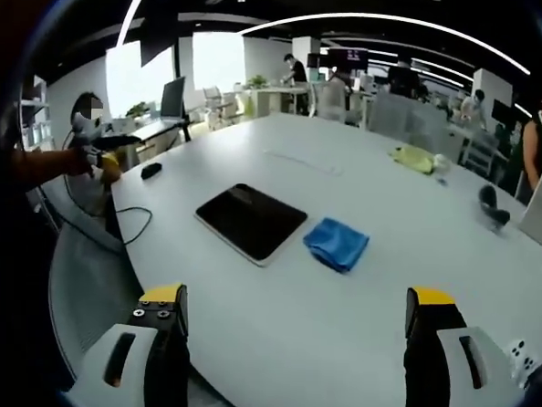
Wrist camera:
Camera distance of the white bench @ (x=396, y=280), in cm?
about 26.4cm
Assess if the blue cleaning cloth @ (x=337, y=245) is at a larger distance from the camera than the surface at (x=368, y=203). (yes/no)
no
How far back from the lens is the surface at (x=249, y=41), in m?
about 4.428m
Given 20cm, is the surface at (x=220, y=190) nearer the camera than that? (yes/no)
no
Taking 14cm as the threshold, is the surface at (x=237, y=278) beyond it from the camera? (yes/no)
yes
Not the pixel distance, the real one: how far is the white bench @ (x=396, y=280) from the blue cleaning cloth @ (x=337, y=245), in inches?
about 5.1in
